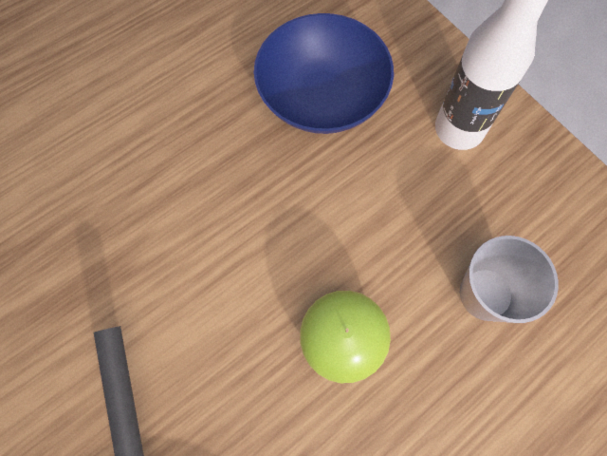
lens-to-cup near (509,281) distance: 0.477 meters.
nearest to cam (pixel (555,249)|the bowl near (323,72)): Pixel (555,249).
camera depth of pixel (338,20): 0.549 meters.
